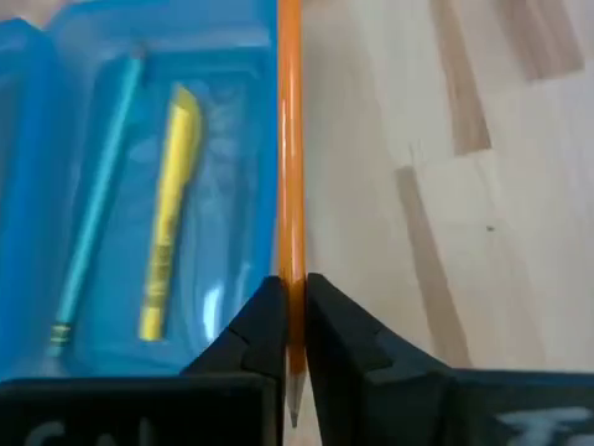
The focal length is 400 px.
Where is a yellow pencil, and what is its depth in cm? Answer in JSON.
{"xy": [183, 131], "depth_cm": 21.6}
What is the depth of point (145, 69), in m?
0.238
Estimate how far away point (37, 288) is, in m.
0.225
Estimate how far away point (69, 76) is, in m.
0.240
